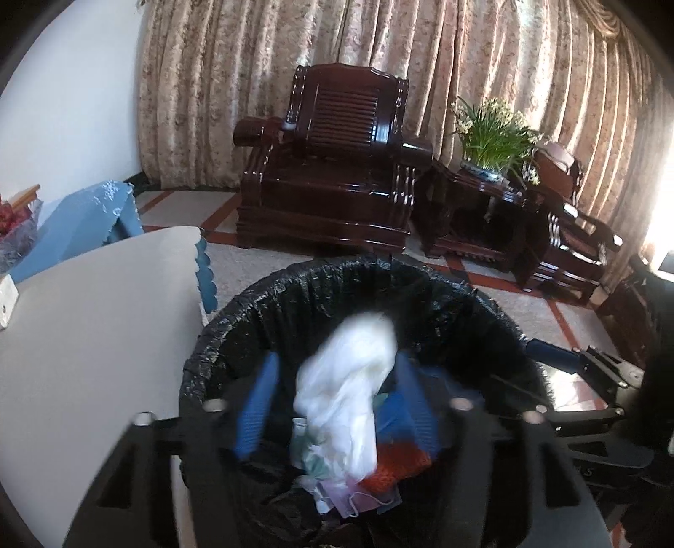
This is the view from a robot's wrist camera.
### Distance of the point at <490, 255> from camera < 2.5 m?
yes

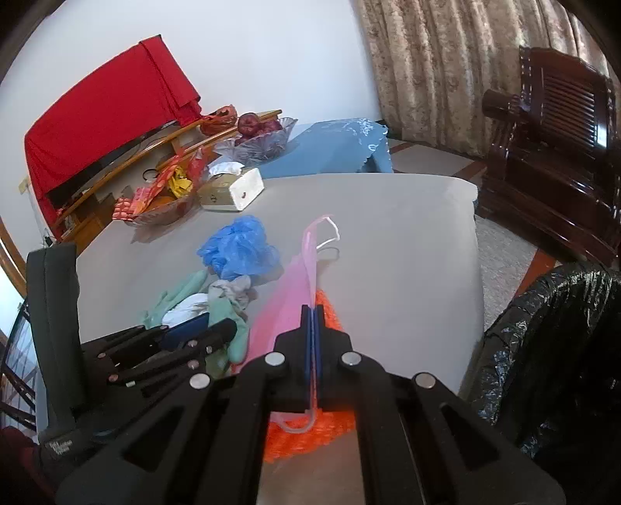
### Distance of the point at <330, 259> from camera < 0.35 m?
yes

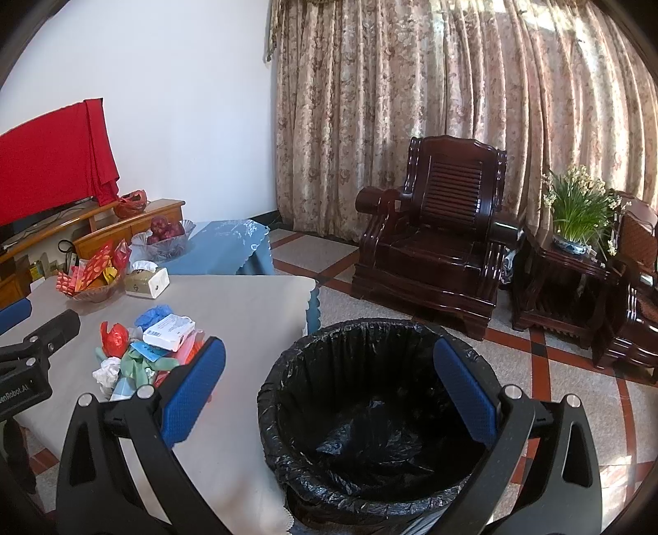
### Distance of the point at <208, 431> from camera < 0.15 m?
no

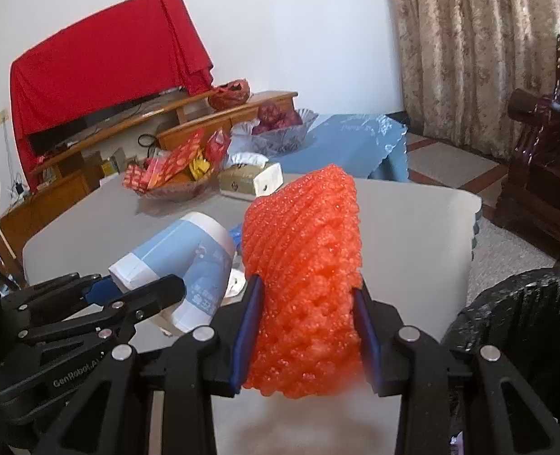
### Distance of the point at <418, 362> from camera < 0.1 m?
yes

